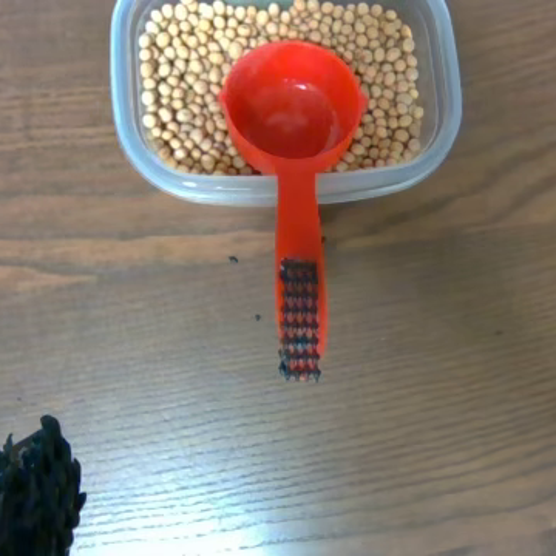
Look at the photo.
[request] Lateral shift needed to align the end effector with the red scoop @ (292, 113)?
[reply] 8 millimetres to the left
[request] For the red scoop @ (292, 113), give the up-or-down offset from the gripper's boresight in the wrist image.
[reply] 42 millimetres up
